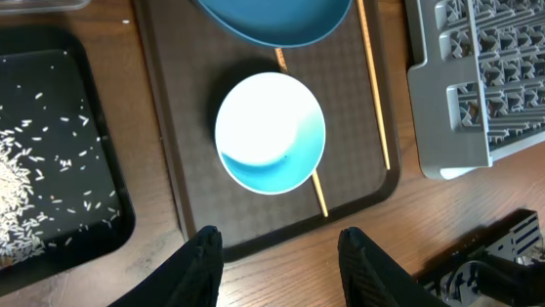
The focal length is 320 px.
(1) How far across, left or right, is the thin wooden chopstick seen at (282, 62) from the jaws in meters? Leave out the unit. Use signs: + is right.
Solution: 0.003
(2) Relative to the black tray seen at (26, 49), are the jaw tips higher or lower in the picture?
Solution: lower
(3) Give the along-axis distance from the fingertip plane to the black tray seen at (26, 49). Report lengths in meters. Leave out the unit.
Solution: 0.192
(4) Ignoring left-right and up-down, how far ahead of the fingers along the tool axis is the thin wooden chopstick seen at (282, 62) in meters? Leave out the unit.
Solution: 0.301
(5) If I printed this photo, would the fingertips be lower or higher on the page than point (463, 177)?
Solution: lower
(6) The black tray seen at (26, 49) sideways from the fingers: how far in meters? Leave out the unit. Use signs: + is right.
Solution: -0.210
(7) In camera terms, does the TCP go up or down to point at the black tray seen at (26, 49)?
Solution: up
